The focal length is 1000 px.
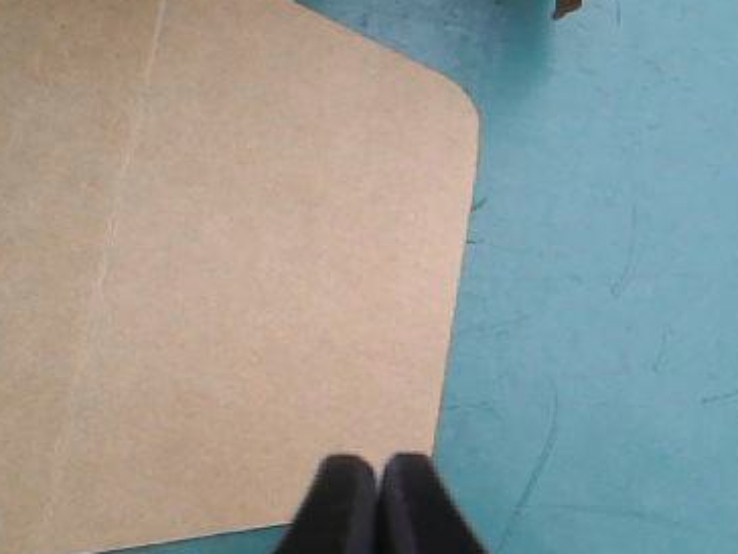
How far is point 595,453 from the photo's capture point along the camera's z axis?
275mm

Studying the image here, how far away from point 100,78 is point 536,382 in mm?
151

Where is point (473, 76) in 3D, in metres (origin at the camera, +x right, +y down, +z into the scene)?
(0.031, -0.059, 0.292)

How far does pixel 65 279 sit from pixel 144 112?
5.2 cm

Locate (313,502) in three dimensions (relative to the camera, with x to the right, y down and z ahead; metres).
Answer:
(-0.006, 0.023, 0.104)

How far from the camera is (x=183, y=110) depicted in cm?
28.7

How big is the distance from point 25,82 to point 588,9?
0.543 feet

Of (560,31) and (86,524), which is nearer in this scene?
(86,524)

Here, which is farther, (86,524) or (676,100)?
(676,100)

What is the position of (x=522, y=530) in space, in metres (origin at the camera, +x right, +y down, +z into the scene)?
(0.041, 0.068, 0.271)

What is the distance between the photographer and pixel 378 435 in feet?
0.90

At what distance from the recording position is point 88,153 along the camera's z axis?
283 millimetres

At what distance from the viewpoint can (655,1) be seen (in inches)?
11.73

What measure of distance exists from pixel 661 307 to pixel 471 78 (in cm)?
8.5

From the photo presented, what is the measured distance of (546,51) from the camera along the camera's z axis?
0.965 ft

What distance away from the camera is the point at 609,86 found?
0.29 m

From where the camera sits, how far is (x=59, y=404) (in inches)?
10.66

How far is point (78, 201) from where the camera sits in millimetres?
281

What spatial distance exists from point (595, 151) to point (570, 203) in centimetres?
1.7

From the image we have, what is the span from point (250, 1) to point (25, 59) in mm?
67
